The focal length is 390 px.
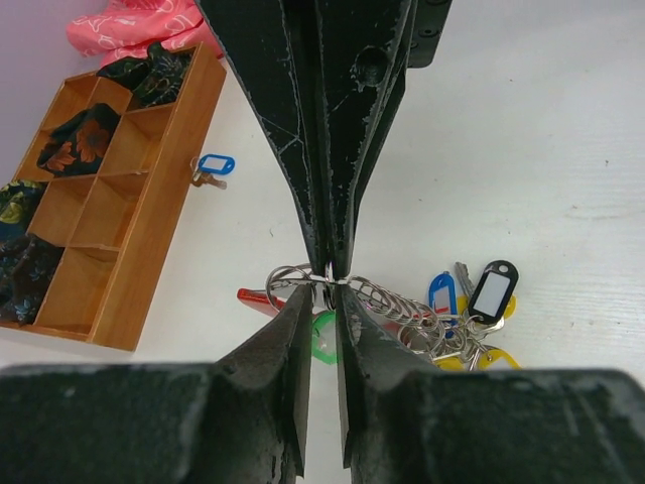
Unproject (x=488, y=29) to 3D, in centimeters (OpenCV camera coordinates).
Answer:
(14.6, -19.4, 35.7)

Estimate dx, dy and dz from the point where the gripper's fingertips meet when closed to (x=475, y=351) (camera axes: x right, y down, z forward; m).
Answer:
(0.096, 0.051, 0.102)

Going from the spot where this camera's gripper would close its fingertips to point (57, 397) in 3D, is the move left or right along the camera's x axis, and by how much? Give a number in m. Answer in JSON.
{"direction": "left", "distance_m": 0.020}

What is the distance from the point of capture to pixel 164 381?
0.108 ft

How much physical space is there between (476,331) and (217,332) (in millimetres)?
213

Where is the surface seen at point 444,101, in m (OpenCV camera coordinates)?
(0.102, -0.123, 0.344)

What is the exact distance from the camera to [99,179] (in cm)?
42.4

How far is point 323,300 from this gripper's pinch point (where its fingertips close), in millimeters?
4

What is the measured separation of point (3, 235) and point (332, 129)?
489 millimetres

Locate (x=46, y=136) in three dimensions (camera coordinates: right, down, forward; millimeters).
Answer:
(-378, -140, 521)

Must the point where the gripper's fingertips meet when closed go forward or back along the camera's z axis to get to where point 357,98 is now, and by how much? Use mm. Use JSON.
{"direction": "back", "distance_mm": 55}

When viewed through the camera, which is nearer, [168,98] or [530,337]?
[530,337]

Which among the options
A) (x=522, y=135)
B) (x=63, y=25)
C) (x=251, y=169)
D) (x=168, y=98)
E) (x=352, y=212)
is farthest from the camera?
(x=63, y=25)

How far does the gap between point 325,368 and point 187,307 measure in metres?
0.15

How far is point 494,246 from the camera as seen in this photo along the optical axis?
0.28 meters

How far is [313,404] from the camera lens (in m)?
0.28

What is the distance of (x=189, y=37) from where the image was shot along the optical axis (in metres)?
0.47

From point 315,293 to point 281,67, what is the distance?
0.272ft

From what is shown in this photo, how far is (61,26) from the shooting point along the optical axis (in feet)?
1.89

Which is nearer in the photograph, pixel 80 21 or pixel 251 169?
pixel 251 169

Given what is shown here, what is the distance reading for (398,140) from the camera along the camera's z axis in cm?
34.7

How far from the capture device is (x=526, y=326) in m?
0.25

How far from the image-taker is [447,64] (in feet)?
1.18

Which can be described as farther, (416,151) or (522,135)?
(416,151)

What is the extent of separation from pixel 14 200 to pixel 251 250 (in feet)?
0.94

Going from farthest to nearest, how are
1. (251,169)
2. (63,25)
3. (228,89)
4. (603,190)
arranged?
(63,25) > (228,89) > (251,169) > (603,190)

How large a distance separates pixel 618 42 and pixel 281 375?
0.38 metres
